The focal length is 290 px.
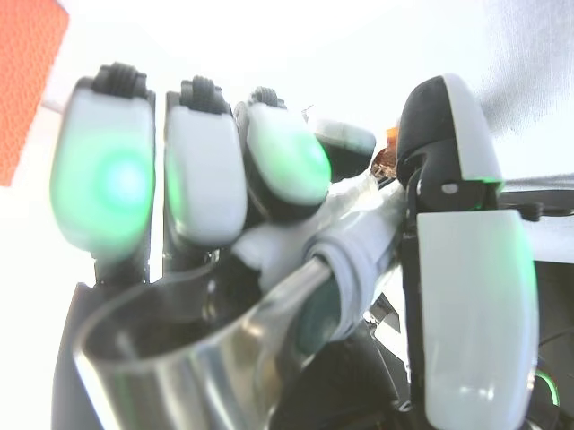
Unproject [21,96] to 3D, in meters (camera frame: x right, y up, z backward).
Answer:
(-0.146, 0.074, -0.146)

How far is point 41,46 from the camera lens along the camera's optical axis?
0.152 m

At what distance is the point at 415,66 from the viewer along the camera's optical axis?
15.3cm

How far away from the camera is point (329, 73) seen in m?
0.175

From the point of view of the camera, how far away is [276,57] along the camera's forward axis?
174mm

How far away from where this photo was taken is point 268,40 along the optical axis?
0.162 metres

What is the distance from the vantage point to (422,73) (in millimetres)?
156

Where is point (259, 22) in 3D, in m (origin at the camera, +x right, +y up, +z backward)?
(-0.016, 0.113, -0.151)

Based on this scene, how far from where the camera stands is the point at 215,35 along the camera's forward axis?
0.542ft

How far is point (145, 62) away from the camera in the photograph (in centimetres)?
19.9

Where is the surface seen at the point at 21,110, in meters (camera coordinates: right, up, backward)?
(-0.147, 0.066, -0.147)

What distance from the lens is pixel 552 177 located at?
21.6 centimetres
